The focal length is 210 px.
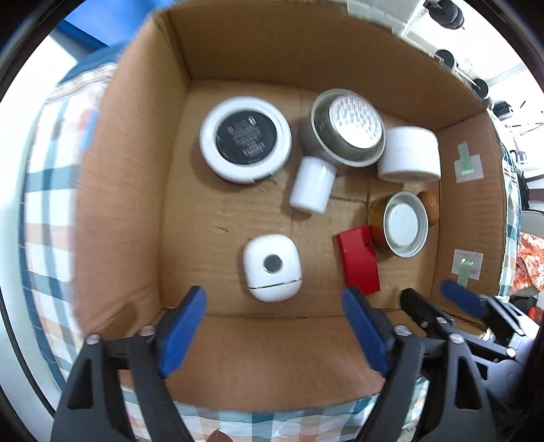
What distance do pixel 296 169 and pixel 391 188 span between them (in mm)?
112

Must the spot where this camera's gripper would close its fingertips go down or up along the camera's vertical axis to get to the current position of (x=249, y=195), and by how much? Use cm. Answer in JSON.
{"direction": "up", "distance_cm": 6.7}

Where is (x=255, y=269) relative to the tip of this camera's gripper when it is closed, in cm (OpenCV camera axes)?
(-1.4, -0.4, 3.6)

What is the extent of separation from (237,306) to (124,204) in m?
0.132

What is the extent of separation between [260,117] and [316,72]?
0.271ft

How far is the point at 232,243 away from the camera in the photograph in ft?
0.609

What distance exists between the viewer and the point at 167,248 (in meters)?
0.177

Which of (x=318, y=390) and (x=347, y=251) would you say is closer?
(x=318, y=390)

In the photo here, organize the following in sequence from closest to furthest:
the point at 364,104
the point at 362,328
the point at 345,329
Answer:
1. the point at 362,328
2. the point at 364,104
3. the point at 345,329

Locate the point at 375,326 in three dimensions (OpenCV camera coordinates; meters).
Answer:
(0.043, 0.040, 0.072)

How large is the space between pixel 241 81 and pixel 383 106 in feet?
0.548

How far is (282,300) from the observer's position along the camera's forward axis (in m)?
0.177

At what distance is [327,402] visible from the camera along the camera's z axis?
8.0cm

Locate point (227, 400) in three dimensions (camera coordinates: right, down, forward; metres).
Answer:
(-0.023, 0.087, 0.080)

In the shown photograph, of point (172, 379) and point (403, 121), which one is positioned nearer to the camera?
point (172, 379)

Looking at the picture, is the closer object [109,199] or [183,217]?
[109,199]

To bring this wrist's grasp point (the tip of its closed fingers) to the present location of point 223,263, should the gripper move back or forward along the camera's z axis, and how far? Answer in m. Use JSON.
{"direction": "forward", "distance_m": 0.054}

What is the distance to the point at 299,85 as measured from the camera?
185 millimetres

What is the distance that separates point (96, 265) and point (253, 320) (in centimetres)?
14.0

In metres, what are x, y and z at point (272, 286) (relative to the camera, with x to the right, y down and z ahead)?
(0.000, 0.046, 0.168)

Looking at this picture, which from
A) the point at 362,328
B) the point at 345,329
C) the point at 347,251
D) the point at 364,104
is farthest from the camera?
the point at 347,251

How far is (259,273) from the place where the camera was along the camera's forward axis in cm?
16.6

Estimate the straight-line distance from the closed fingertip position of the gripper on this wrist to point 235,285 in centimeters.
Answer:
6.7

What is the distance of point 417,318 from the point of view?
0.120 m

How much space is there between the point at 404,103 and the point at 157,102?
0.834ft

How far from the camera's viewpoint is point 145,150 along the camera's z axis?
0.404ft

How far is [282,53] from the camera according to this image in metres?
0.139
